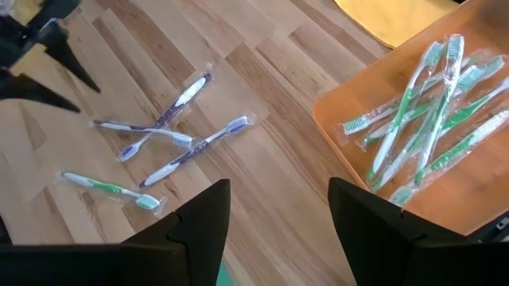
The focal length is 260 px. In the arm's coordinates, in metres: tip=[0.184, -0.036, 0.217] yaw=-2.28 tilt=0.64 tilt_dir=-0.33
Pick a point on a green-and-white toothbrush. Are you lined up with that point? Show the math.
Green-and-white toothbrush: pixel (430, 59)
Going straight down, the gripper lands at: (315, 197)
Offset right in the image ≈ 0.142 m
Offset up in the image ≈ 0.160 m
Image right, in the arm's axes = (cos(yaw), sin(yaw)) = (cos(-2.28), sin(-2.28)) = (-0.651, -0.759)
Image up, in the arm's axes = (-sin(yaw), cos(yaw)) = (0.759, -0.651)
Move = offset right · image right + offset up · image up = 0.142 · (-0.651, -0.759) + 0.160 · (0.759, -0.651) = (0.029, -0.212) m
Goal = tip + move = (0.184, -0.036) + (0.029, -0.212) = (0.213, -0.248) m
Length of the move = √(0.029² + (-0.212)²) = 0.214 m
Lined up (within 0.02 m)? 0.214 ≥ 0.02, so no
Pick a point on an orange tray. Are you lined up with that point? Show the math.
Orange tray: pixel (464, 199)
Going straight down, the gripper lands at: (315, 197)
Offset right in the image ≈ 0.166 m
Offset up in the image ≈ -0.002 m
Image right, in the arm's axes = (cos(yaw), sin(yaw)) = (cos(-2.28), sin(-2.28)) = (-0.651, -0.759)
Image up, in the arm's axes = (-sin(yaw), cos(yaw)) = (0.759, -0.651)
Move = offset right · image right + offset up · image up = 0.166 · (-0.651, -0.759) + (-0.002) · (0.759, -0.651) = (-0.110, -0.125) m
Goal = tip + move = (0.184, -0.036) + (-0.110, -0.125) = (0.074, -0.161) m
Length of the move = √((-0.110)² + (-0.125)²) = 0.167 m
Lined up (within 0.02 m)? 0.167 ≥ 0.02, so no
